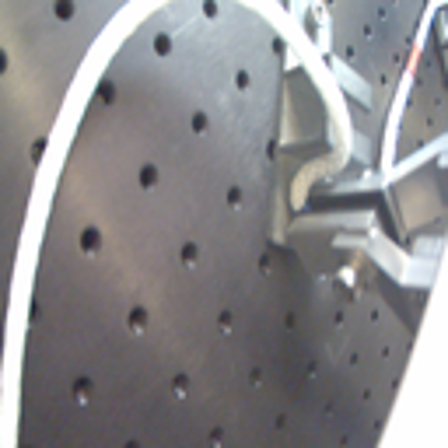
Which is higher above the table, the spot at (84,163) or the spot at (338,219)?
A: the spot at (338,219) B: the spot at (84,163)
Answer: A: the spot at (338,219)
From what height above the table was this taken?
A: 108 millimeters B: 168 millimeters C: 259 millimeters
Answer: A: 108 millimeters
